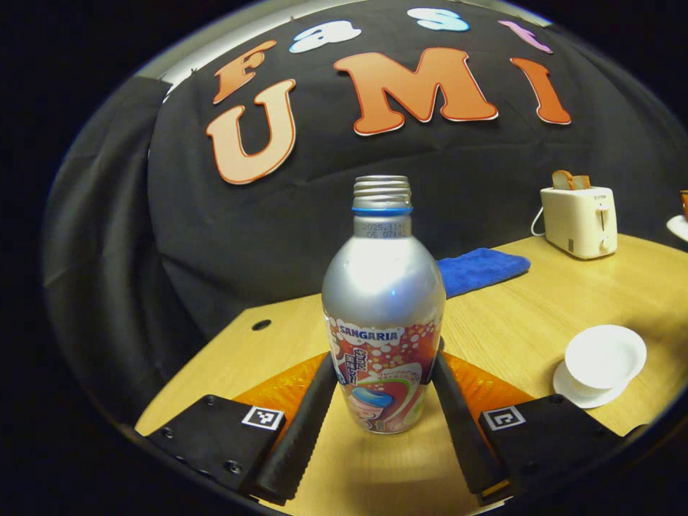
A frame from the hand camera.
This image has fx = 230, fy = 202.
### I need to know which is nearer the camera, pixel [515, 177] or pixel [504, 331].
Pixel [504, 331].

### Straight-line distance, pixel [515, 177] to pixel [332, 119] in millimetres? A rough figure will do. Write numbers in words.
Five hundred six millimetres.

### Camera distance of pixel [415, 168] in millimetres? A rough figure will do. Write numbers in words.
Four hundred seventy-nine millimetres.

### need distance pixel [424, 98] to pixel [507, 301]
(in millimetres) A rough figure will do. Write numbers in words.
Five hundred forty-nine millimetres.

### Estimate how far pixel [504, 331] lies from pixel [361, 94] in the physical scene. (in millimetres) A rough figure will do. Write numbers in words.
Six hundred twenty-seven millimetres.

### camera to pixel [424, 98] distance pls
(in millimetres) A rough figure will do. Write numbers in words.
Four hundred six millimetres.

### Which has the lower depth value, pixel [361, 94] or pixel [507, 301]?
Pixel [507, 301].

